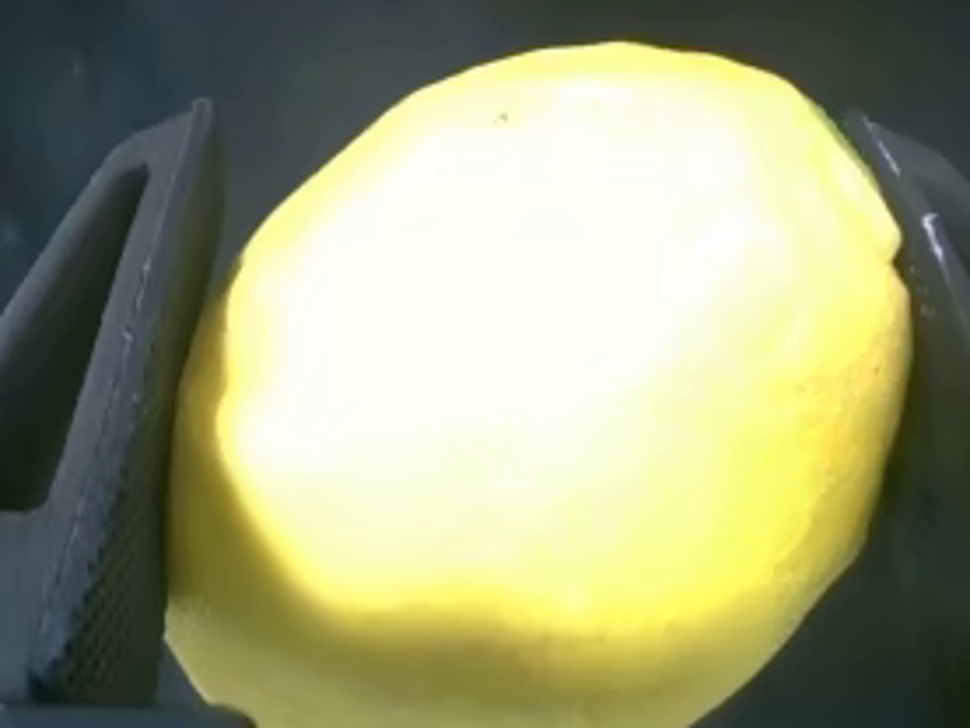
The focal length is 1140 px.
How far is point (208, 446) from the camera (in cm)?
9.3
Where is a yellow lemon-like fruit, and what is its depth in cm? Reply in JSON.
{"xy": [544, 390], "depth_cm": 8.7}
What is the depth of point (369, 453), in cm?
8.8
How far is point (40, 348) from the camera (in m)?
0.095
